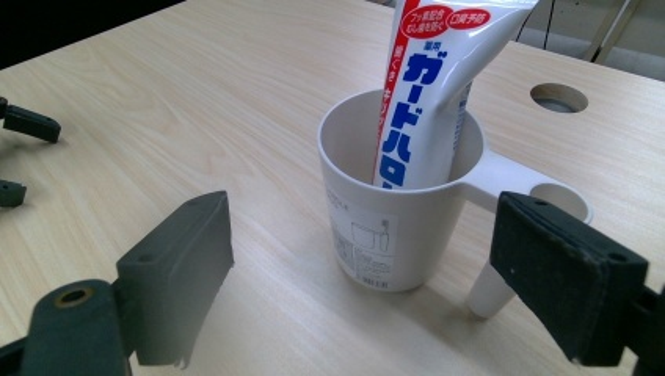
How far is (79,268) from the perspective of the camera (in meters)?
0.231

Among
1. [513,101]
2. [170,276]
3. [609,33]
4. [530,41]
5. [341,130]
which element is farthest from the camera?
[530,41]

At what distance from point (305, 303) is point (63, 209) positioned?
21.4cm

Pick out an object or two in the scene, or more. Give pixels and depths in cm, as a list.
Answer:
- white mug [392,212]: 14.1 cm

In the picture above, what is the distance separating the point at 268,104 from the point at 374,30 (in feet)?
0.635

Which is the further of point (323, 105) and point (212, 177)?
point (323, 105)

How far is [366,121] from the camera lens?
0.620 ft

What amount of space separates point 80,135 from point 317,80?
243 millimetres

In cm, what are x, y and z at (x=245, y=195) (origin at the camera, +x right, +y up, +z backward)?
(-6.7, -0.6, -26.6)

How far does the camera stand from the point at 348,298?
207 millimetres

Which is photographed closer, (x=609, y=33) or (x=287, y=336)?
(x=287, y=336)

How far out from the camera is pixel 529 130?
29.7cm

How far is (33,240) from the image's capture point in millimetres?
250

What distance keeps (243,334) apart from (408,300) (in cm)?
9.8

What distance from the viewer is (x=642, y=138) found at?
28.2cm

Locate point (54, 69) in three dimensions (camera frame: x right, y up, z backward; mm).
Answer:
(-348, 148, -424)

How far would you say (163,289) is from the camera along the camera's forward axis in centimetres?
6.3

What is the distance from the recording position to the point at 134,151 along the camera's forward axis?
31.0 centimetres
